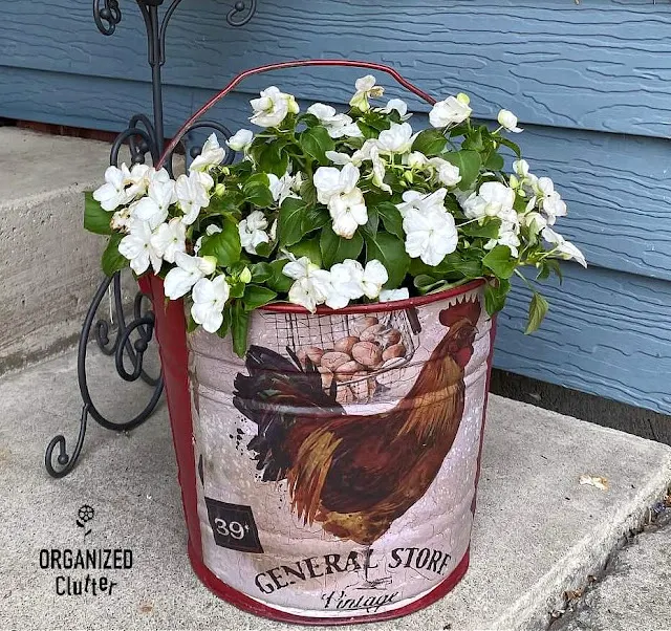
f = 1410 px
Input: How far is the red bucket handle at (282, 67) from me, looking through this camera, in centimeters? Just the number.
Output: 119.0
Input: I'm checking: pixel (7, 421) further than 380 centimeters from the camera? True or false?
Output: false
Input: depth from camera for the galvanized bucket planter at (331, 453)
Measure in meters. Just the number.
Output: 1.167
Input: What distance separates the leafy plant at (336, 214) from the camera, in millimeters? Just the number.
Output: 1098
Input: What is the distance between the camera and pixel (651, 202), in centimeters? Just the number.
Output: 150.3
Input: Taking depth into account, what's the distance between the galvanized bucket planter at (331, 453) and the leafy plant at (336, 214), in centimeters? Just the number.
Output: 20.4
